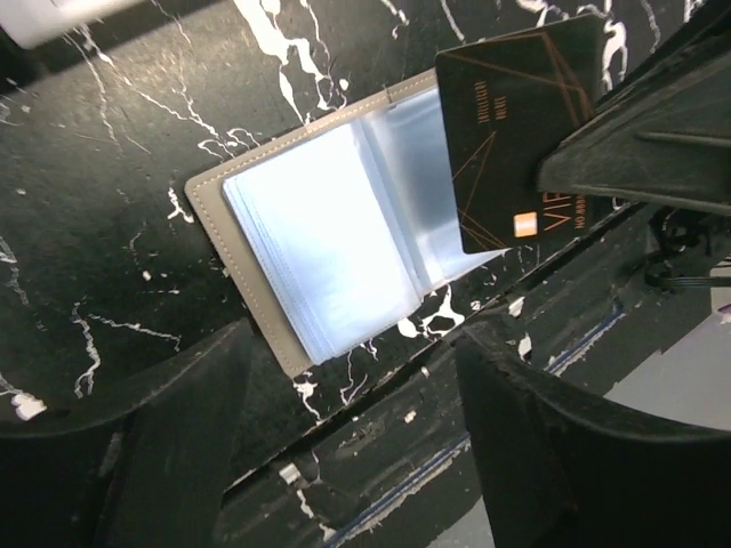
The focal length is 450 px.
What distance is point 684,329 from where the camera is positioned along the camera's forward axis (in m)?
0.36

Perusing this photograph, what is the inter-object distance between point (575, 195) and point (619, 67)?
14.9 cm

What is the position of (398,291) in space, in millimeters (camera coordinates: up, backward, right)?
(-7, -218, 20)

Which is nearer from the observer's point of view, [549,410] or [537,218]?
[549,410]

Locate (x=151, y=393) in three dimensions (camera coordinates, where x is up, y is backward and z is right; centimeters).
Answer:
(-2.3, -8.6, -4.0)

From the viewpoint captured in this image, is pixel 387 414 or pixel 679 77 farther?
pixel 387 414

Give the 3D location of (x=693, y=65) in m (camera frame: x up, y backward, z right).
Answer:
(0.067, -0.140, 0.107)

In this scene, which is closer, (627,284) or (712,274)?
(627,284)

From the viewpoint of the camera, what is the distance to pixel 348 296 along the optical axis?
20.9 cm

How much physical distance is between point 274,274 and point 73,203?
0.269 feet

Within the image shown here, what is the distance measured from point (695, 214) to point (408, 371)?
240 mm

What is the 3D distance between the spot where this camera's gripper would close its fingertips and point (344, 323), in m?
0.06

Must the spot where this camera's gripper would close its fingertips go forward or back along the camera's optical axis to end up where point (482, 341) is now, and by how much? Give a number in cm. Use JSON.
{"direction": "back", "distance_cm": 2.6}

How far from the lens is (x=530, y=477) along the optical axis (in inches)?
3.18

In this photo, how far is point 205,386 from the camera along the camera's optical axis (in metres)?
0.10

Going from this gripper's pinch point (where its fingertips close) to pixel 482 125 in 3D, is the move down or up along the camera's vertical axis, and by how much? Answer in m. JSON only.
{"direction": "up", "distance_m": 0.074}

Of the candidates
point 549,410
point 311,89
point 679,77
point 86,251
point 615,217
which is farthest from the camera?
point 615,217

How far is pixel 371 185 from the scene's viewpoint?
8.22 inches

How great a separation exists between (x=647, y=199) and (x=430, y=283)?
105 millimetres

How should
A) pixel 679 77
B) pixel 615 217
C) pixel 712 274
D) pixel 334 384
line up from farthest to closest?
pixel 712 274 → pixel 615 217 → pixel 334 384 → pixel 679 77

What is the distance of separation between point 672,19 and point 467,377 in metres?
0.29

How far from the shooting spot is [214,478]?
10.9 cm

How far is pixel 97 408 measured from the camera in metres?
0.08

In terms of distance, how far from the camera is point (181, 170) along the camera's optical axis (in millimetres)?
182

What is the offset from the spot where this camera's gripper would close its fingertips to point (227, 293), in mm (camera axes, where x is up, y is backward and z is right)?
(11, -53, -57)

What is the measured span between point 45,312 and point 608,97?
22.9cm

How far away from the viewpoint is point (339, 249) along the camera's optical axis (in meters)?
0.21
